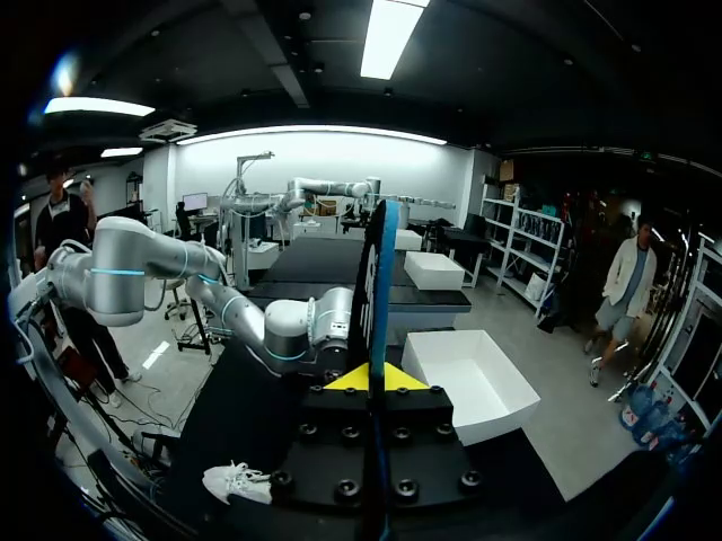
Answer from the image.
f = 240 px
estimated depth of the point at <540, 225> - 2.833 m
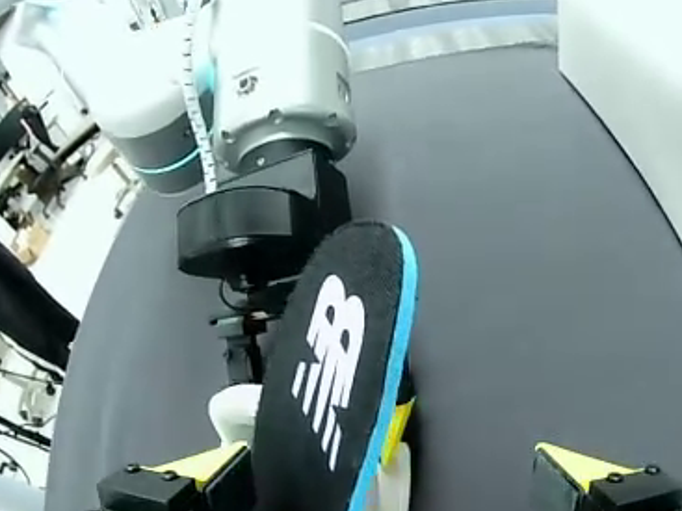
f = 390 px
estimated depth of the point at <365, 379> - 0.107 m
